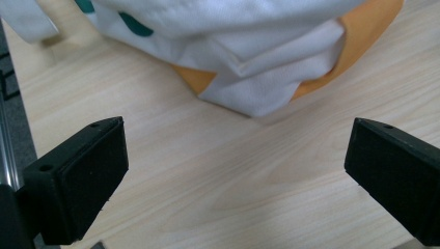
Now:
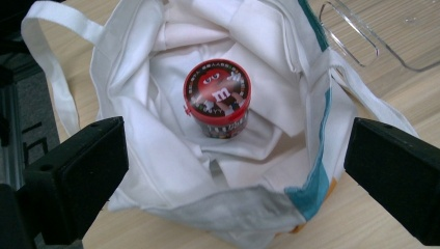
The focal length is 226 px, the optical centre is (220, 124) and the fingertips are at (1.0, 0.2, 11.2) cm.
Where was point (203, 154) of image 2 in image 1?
out of view
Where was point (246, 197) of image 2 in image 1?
out of view
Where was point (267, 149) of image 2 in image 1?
out of view
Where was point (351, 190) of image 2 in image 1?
[406, 45]
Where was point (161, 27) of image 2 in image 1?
out of view
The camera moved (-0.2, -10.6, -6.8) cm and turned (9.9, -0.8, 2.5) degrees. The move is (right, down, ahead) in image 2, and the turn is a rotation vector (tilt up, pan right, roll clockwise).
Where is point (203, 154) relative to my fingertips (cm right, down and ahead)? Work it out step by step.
Match in image 1: out of view, so can't triangulate
Depth by eye ≈ 22.2 cm
Right of the camera = (x - centre x) * depth / focal length = (203 - 220) * 22.2 / 226 = -1.7 cm
Down from the camera = (y - centre y) * depth / focal length = (154 - 124) * 22.2 / 226 = 2.9 cm
From the fingertips = (right, down, depth) - fingertips = (-1.7, 2.9, 22.2) - (1.0, 0.2, 11.2) = (-2.7, 2.7, 11.0) cm
Is that point where the fingertips would close? no
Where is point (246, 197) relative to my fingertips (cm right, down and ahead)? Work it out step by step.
Match in image 1: out of view, so can't triangulate
Depth by eye ≈ 15.3 cm
Right of the camera = (x - centre x) * depth / focal length = (246 - 220) * 15.3 / 226 = 1.8 cm
Down from the camera = (y - centre y) * depth / focal length = (197 - 124) * 15.3 / 226 = 4.9 cm
From the fingertips = (right, down, depth) - fingertips = (1.8, 4.9, 15.3) - (1.0, 0.2, 11.2) = (0.8, 4.7, 4.1) cm
Is that point where the fingertips would close? no
